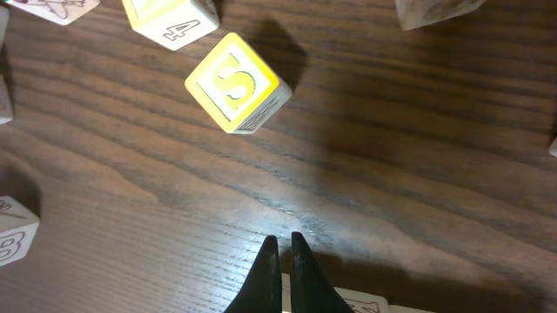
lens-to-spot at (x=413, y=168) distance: 5.0 inches
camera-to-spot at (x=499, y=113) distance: 4.7 inches
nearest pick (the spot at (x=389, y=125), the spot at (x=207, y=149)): The spot at (x=389, y=125)
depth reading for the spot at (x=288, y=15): 5.4 inches
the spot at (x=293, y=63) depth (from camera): 5.4 inches
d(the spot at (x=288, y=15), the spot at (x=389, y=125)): 2.8 inches
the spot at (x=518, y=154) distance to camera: 4.6 inches
